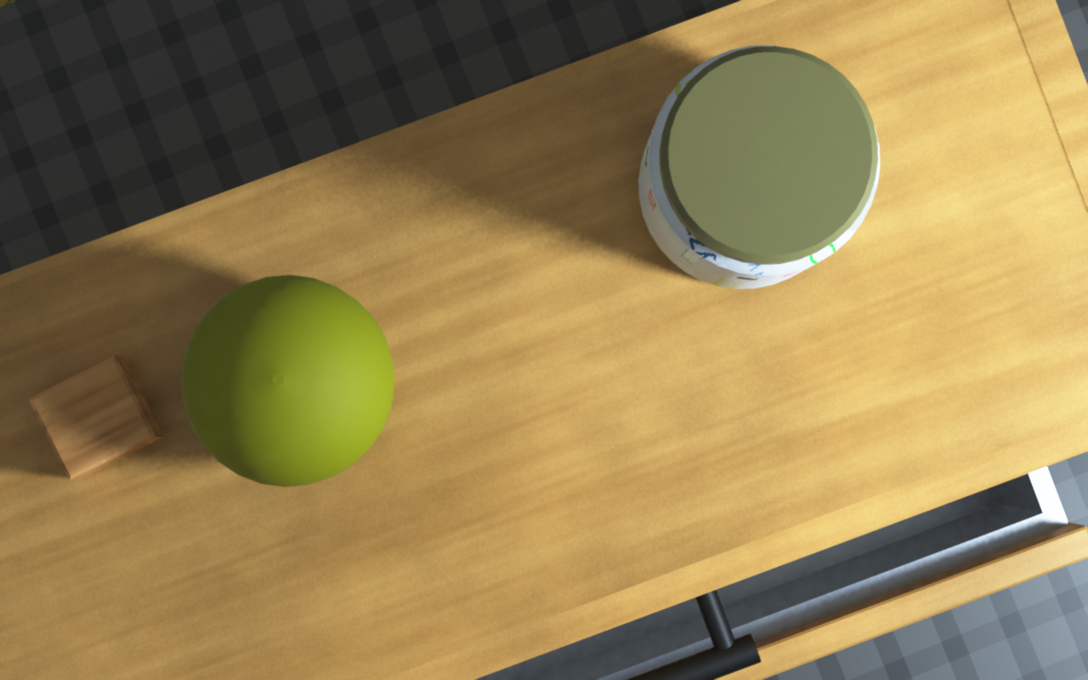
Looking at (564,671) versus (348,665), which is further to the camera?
(564,671)

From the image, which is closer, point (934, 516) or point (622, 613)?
point (622, 613)

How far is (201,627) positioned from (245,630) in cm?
1.4

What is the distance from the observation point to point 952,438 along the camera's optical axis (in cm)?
87.2

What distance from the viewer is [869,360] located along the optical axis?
2.864 ft

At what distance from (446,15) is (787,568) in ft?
0.949

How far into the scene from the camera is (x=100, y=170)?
3.915ft

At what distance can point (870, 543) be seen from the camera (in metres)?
1.172

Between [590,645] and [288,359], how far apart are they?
39.8 centimetres

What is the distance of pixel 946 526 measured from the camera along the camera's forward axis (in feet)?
3.790

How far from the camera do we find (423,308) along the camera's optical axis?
34.38 inches

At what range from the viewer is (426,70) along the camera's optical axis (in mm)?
1194

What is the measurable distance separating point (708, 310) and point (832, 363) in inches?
1.74

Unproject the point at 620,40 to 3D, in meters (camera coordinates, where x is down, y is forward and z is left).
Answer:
(-0.134, 1.195, -0.034)

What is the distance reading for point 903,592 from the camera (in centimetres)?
104.7

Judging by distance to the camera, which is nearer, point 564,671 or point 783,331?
point 783,331

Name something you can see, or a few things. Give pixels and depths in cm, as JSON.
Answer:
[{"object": "block", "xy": [96, 417], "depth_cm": 85.2}]

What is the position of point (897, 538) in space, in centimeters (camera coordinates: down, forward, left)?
(8.7, 117.2, -15.5)
